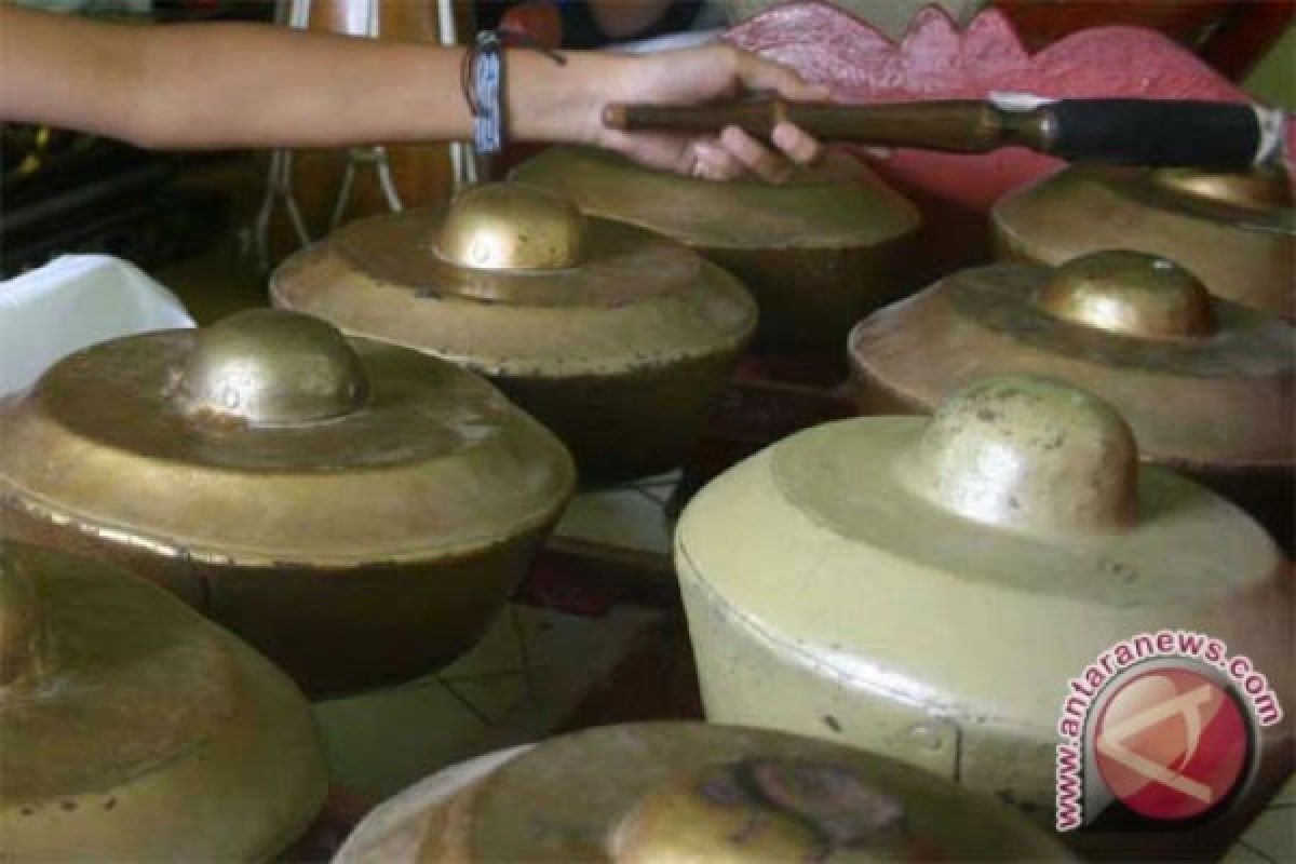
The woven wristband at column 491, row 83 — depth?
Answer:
1329 millimetres or so.
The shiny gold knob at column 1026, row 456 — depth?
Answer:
877 millimetres or so.
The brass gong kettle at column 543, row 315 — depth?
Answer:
1090 millimetres or so.
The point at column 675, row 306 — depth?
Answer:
1132 millimetres or so.
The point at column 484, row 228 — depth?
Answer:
1134 millimetres or so.
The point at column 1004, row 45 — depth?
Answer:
1428 millimetres or so.
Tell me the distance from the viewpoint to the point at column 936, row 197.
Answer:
Roughly 1496 millimetres.
